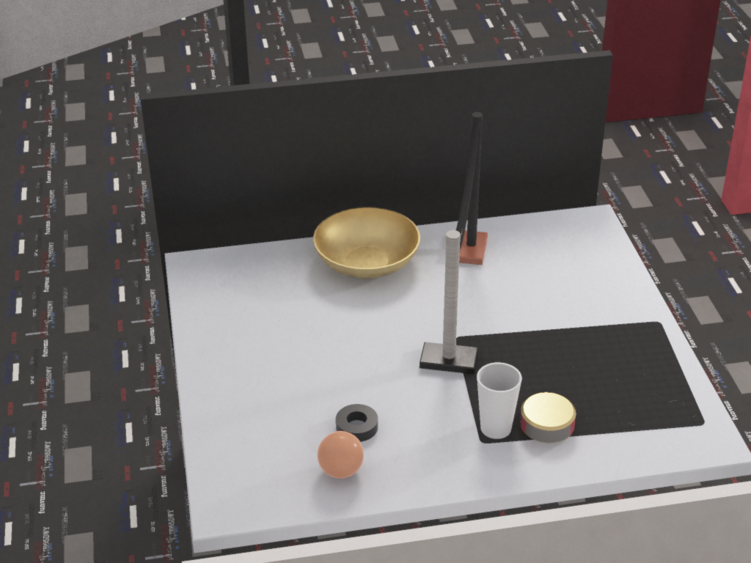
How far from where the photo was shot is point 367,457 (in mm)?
2062

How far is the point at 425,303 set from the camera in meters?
2.36

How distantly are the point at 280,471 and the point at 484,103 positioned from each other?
866 mm

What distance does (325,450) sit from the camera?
199.0cm

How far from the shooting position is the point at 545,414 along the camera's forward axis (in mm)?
2082

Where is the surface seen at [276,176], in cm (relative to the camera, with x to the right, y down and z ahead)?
(-18.6, -19.9, 254.5)

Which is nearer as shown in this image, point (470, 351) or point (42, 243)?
point (470, 351)

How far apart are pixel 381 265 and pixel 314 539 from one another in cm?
63.5

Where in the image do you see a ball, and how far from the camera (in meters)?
(340,454), 1.982 meters

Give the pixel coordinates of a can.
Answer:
(548,417)

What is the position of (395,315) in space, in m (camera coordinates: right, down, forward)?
(0.035, 0.059, 2.334)

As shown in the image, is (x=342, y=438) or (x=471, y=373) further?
(x=471, y=373)

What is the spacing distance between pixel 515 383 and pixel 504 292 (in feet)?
1.14

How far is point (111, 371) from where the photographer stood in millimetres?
3139

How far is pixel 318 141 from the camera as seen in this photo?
8.249 ft

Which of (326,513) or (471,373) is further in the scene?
(471,373)

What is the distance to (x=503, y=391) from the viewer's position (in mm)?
2018

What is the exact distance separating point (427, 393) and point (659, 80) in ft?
6.81

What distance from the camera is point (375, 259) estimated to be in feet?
8.06
